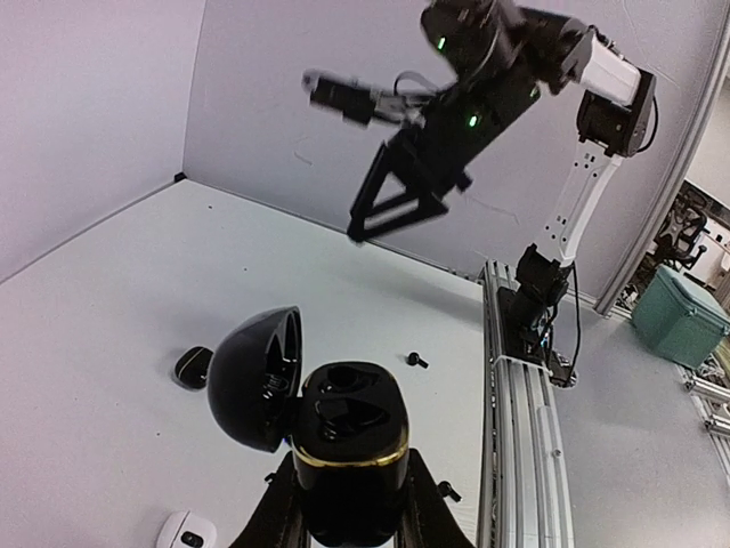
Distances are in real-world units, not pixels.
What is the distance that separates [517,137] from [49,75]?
0.81 m

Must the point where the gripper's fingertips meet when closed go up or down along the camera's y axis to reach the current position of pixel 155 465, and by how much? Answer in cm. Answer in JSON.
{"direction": "down", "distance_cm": 13.8}

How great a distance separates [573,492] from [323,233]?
0.63 meters

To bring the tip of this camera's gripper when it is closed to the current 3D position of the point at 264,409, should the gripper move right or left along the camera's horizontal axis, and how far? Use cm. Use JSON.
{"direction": "left", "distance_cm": 1.9}

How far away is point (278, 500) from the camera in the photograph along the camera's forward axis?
0.07 m

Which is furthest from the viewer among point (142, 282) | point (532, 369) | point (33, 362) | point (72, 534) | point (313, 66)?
point (313, 66)

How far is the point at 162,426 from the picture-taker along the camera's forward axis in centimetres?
34.4

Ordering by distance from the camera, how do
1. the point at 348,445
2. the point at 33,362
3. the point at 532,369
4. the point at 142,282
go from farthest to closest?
the point at 532,369 > the point at 142,282 > the point at 33,362 > the point at 348,445

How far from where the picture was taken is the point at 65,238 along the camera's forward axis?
0.56 m

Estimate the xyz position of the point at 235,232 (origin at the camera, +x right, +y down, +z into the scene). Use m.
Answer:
(-0.219, -0.064, 0.694)

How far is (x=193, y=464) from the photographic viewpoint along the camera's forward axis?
1.055 ft

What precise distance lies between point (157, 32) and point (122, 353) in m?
0.57

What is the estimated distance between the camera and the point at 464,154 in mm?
295

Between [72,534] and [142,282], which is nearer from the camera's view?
[72,534]

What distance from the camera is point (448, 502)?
13.85 inches

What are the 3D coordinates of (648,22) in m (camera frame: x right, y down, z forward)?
(0.564, -0.469, 0.489)

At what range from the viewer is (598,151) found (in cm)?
45.3

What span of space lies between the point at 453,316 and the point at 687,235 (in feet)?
14.54

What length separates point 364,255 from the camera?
74.6 centimetres

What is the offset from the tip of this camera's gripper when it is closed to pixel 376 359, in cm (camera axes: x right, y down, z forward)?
(3.1, 7.2, 42.3)

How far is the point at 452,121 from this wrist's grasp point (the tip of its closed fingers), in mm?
264

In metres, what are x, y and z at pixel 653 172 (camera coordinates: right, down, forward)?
(0.626, -0.197, 0.630)

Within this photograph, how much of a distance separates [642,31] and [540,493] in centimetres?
80.2

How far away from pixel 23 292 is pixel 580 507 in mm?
795

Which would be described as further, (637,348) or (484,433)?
(637,348)

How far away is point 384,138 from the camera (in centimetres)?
72.9

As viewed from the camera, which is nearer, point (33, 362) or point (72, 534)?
point (72, 534)
